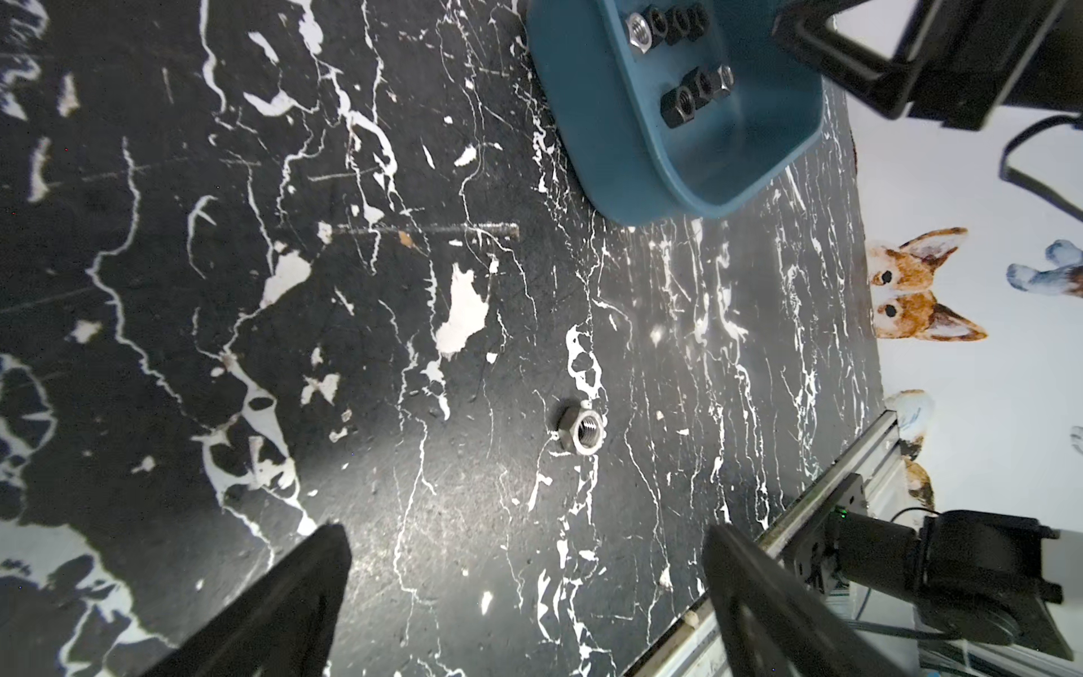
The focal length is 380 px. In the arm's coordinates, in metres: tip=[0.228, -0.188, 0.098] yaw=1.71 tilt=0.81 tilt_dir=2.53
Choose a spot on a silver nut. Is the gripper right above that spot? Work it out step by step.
Silver nut: at (637, 24)
Spot straight below the gripper: (414, 469)
Error right in the picture ≈ 0.139 m
Error up in the picture ≈ 0.255 m
Picture right, in the arm's axes = (cos(yaw), sin(yaw)) = (cos(1.71), sin(1.71)) = (-0.139, 0.990)
Picture up, in the arm's axes = (-sin(yaw), cos(yaw)) = (-0.990, -0.139)
Move = error right × picture right + error up × picture up = 0.139 × (-0.139, 0.990) + 0.255 × (-0.990, -0.139) = (-0.272, 0.102) m
Goal = tip + move = (0.228, -0.188) + (-0.272, 0.102) = (-0.044, -0.086) m
Length of the move = √((-0.272)² + 0.102²) = 0.290 m
Lined up (within 0.02 m)? 0.290 ≥ 0.02, so no
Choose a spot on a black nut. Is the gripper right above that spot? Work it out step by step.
Black nut: at (678, 104)
Spot straight below the gripper: (414, 469)
Error right in the picture ≈ 0.184 m
Error up in the picture ≈ 0.221 m
Picture right, in the arm's axes = (cos(yaw), sin(yaw)) = (cos(1.71), sin(1.71)) = (-0.139, 0.990)
Picture up, in the arm's axes = (-sin(yaw), cos(yaw)) = (-0.990, -0.139)
Move = error right × picture right + error up × picture up = 0.184 × (-0.139, 0.990) + 0.221 × (-0.990, -0.139) = (-0.244, 0.151) m
Goal = tip + move = (0.228, -0.188) + (-0.244, 0.151) = (-0.016, -0.037) m
Length of the move = √((-0.244)² + 0.151²) = 0.287 m
Lined up (within 0.02 m)? 0.287 ≥ 0.02, so no
